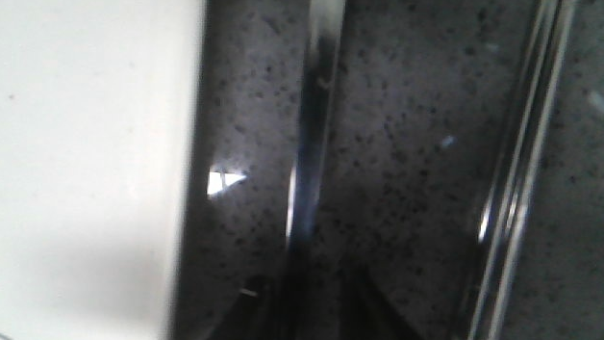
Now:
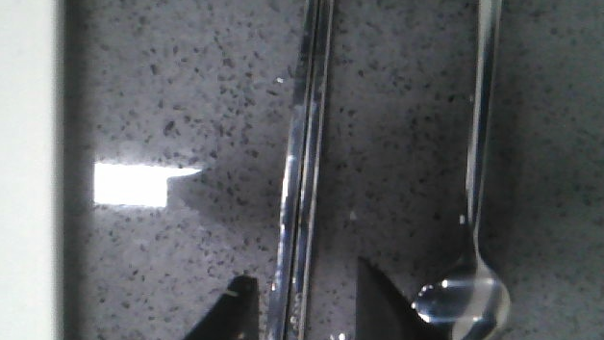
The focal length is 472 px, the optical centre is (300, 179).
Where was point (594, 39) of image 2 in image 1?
out of view
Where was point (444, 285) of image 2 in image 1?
out of view
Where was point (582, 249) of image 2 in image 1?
out of view
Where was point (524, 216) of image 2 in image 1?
out of view
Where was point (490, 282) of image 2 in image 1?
out of view
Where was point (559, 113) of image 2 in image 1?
out of view
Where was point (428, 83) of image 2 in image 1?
out of view
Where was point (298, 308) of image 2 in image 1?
out of view
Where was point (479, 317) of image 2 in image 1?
out of view
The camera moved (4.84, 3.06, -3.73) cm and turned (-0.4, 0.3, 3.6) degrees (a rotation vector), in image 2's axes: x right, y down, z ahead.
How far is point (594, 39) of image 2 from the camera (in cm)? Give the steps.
Same point in image 1: out of view, so can't triangulate
Depth ≈ 15.9 cm
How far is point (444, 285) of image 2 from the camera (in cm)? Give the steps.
Same point in image 1: out of view, so can't triangulate
Depth ≈ 17.5 cm
